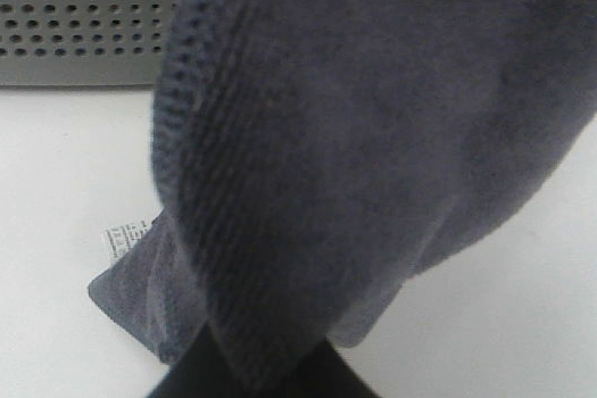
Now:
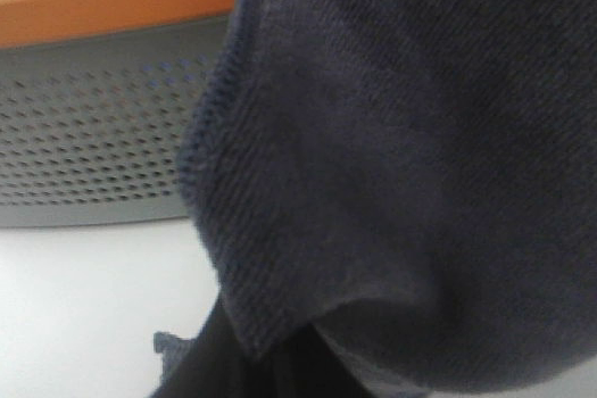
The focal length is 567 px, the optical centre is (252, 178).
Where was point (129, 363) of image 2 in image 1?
[7, 271]
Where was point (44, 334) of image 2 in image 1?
out of view
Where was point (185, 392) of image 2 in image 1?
on the gripper
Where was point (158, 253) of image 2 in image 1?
[44, 146]
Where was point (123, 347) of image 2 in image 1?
out of view
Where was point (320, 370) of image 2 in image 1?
on the gripper
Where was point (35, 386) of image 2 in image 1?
out of view
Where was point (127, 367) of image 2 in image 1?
[5, 276]
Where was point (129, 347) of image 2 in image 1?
[7, 253]
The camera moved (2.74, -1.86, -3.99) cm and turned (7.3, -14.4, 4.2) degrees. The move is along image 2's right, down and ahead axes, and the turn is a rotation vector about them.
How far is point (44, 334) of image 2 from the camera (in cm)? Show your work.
In image 1: out of view, so can't triangulate
Estimated depth ≈ 32.1 cm
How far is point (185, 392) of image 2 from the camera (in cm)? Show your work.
In image 1: it moves with the camera, so can't triangulate
Estimated depth ≈ 7.7 cm
